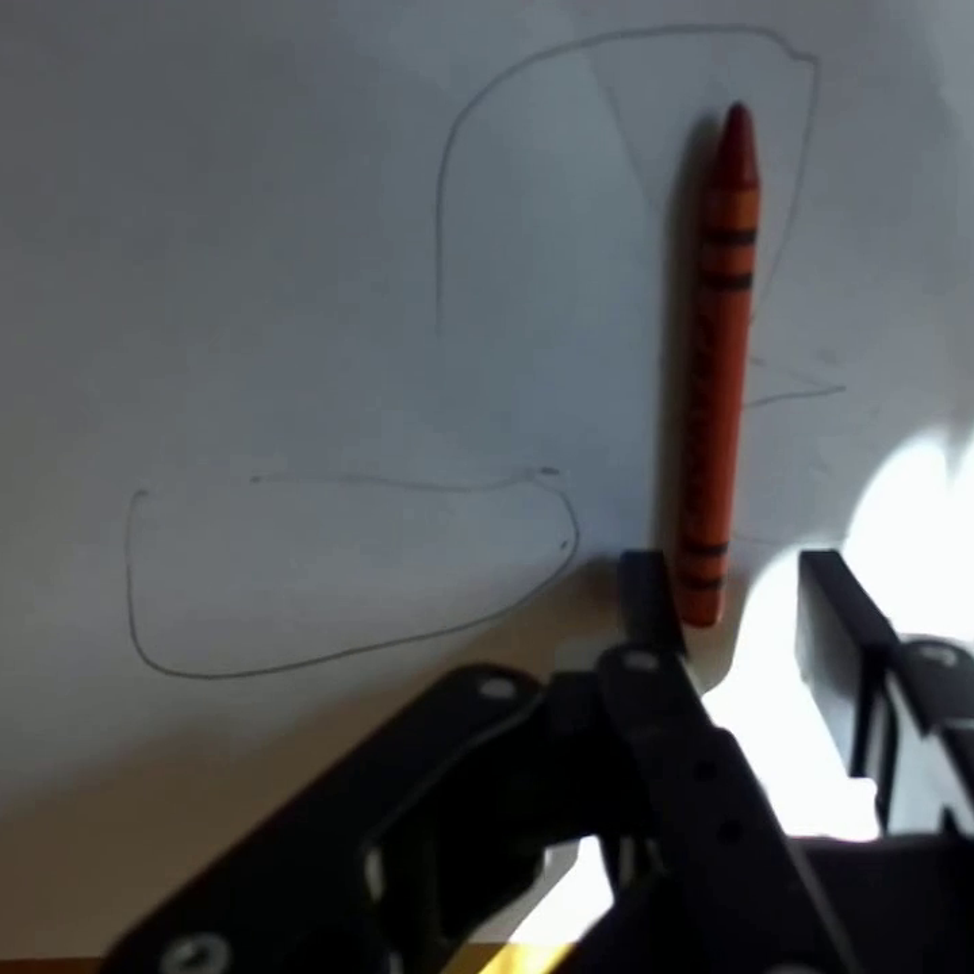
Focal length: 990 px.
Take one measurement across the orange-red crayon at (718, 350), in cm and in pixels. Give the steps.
Real span ≈ 8.5 cm
Endpoints: (696, 625), (738, 103)
Span in the image = √((738 - 696)² + (625 - 103)²) = 524 px
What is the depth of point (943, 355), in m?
0.166
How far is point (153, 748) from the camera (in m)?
0.162
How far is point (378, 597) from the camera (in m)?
0.160
